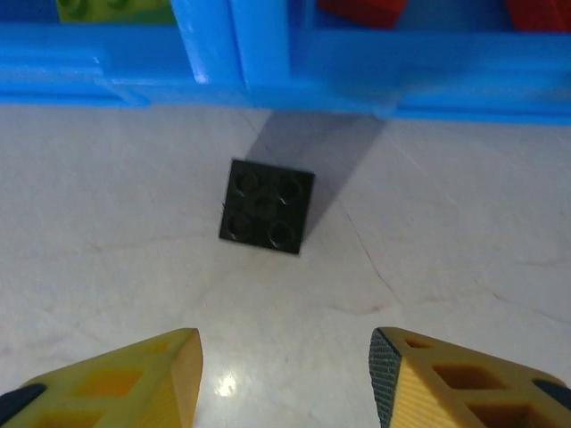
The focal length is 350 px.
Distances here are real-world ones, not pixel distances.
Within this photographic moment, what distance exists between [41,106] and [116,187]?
0.163 ft

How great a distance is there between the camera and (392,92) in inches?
3.60

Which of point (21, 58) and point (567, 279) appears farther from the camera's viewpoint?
point (567, 279)

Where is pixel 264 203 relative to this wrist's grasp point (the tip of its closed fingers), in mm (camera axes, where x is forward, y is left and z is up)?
(37, 8, 39)

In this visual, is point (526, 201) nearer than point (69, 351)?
Yes

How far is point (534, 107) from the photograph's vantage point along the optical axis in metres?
0.108

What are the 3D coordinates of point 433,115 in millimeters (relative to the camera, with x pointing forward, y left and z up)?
(121, -53, 35)

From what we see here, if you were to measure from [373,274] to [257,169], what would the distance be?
0.066 metres

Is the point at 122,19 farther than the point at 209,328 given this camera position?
No

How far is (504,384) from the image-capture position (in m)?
0.062

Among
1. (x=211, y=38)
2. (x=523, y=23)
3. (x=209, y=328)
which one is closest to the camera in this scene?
(x=211, y=38)

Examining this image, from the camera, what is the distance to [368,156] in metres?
0.145

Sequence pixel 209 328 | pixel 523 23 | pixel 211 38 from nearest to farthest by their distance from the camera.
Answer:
pixel 211 38
pixel 523 23
pixel 209 328

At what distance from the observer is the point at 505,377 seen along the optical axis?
0.064 m

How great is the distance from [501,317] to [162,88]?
15.6 cm

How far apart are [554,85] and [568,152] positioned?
6.4 cm

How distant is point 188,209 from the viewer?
154 millimetres

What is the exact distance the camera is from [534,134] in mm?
138

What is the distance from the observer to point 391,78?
8.7cm

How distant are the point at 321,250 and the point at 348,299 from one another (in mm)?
24

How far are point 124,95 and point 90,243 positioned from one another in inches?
3.10

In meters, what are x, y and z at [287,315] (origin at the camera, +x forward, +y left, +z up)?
(0.153, -0.003, -0.044)

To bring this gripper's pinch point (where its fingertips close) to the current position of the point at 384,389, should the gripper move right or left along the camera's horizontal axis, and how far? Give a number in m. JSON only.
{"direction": "right", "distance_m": 0.023}

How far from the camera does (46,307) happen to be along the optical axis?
0.164 metres

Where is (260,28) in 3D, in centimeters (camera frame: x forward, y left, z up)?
(7.7, 0.4, 4.1)

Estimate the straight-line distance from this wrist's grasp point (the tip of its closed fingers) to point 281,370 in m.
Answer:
0.072

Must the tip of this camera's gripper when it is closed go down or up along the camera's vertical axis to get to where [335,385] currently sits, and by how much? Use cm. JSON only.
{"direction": "down", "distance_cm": 4.0}
